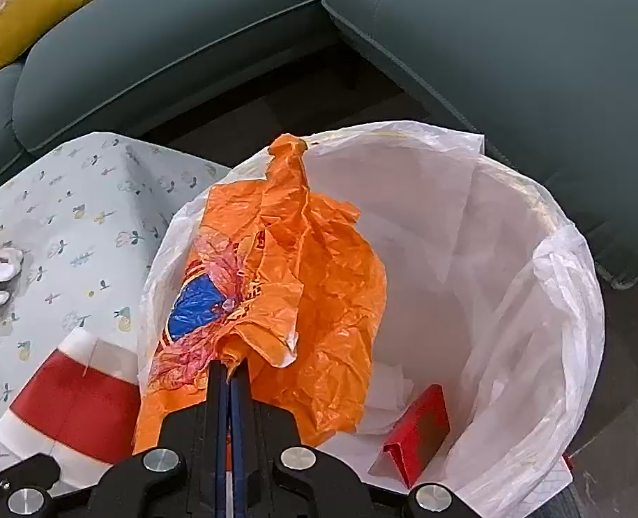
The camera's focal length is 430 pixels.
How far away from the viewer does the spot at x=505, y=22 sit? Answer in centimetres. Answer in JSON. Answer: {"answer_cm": 45.4}
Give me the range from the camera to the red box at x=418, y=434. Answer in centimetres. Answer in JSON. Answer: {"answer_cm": 34.1}
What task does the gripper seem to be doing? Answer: Putting trash in a bin
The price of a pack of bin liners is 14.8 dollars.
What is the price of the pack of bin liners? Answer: The pack of bin liners costs 14.8 dollars.
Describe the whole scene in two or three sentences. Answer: A black gripper holds a crumpled orange plastic wrapper over a bin lined with a white plastic bag. Inside the bin there is a red item and some white material. Around it are grey-green upholstered furniture, a pale surface with a small fruit print, and a red and white item at the lower left.
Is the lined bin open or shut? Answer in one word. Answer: Open
